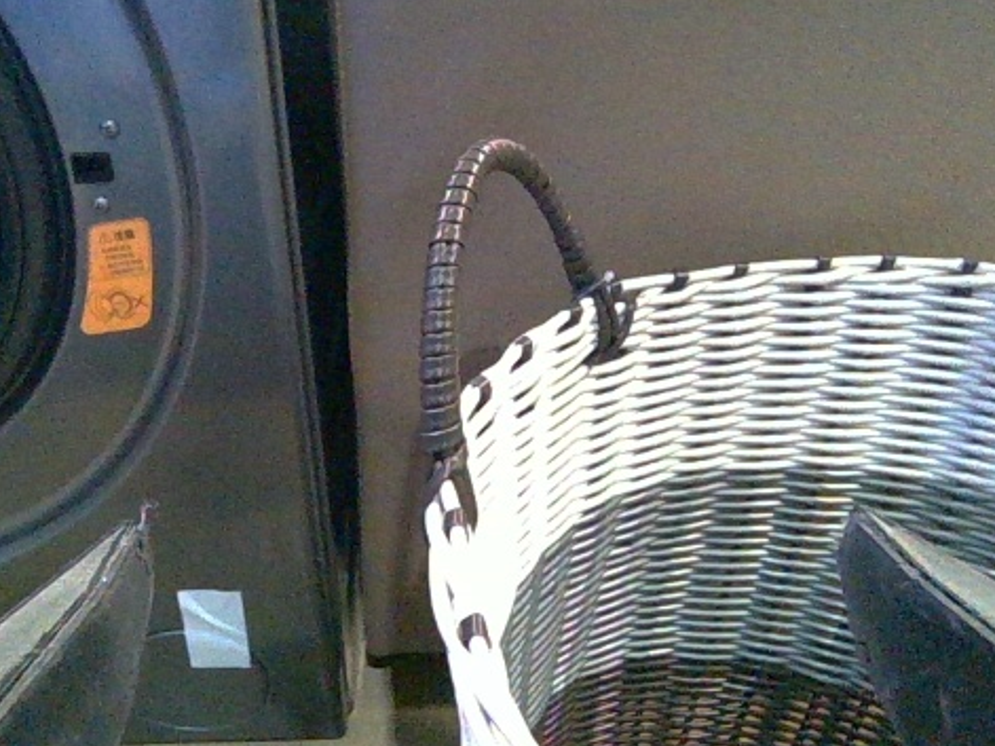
Gripper needs to go left or right to reach the woven white-and-grey basket located at (742, 402)? -> right
What's the camera depth reading for the woven white-and-grey basket located at (742, 402)? Roughly is fine. -> approx. 16 in
